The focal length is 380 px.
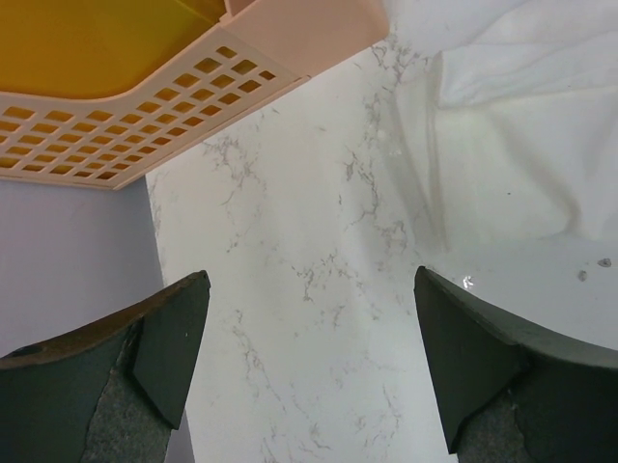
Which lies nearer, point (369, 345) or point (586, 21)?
point (586, 21)

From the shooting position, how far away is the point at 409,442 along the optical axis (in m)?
0.246

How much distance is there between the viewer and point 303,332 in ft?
0.942

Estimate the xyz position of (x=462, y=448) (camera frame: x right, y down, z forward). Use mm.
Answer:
(40, 59, 103)

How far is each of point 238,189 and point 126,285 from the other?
17.4cm

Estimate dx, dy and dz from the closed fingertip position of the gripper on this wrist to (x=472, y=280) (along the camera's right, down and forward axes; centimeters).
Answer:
(9.6, 1.0, 7.7)

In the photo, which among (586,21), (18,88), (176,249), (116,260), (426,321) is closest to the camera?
(426,321)

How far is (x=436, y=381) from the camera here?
123 mm

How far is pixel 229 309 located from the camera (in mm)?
325

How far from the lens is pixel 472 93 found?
0.736ft

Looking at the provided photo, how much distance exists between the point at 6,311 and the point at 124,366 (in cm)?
30.3

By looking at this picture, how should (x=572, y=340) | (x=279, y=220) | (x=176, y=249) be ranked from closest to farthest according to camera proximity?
(x=572, y=340) → (x=279, y=220) → (x=176, y=249)

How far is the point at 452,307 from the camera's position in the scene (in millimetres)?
108

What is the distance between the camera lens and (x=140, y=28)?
0.206 meters

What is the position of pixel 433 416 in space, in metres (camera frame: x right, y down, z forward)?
(0.075, 0.116, 0.238)

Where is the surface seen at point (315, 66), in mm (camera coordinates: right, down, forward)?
(1, -118, 267)

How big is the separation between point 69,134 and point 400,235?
254 millimetres

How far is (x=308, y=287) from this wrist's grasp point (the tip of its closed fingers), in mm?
137

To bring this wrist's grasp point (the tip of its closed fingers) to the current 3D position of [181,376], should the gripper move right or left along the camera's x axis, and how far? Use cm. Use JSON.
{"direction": "left", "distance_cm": 4.0}

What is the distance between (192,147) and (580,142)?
0.295 meters

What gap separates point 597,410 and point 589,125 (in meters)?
0.194

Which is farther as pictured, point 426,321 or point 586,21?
point 586,21

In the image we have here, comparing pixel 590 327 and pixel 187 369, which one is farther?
pixel 590 327

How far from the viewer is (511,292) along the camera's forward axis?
8.49 inches

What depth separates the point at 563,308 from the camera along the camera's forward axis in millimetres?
203

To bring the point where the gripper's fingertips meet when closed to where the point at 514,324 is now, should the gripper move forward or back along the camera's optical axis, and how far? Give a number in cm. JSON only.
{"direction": "back", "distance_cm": 6.0}

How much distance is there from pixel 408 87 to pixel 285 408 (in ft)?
0.830
